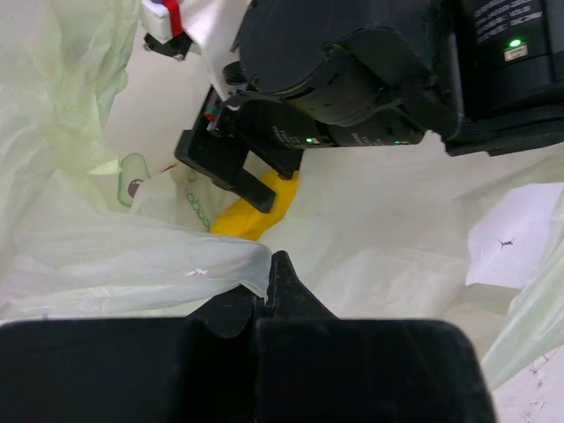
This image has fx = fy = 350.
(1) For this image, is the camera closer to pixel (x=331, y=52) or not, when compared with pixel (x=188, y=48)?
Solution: Yes.
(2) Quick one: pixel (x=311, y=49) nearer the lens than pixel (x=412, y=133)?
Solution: Yes.
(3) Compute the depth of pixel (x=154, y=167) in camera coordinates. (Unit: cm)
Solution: 35.2
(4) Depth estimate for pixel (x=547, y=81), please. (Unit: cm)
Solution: 14.0
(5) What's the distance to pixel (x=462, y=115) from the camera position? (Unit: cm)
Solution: 16.2
